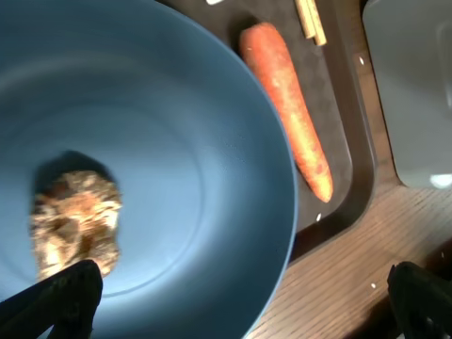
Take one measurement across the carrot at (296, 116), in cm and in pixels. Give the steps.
True span ≈ 12.9 cm
Opposite edges: (252, 27), (333, 188)
Apparent span = √((333 - 252)² + (188 - 27)²) = 180 px
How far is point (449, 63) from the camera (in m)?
0.215
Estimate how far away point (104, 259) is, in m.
0.156
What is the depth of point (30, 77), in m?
0.152
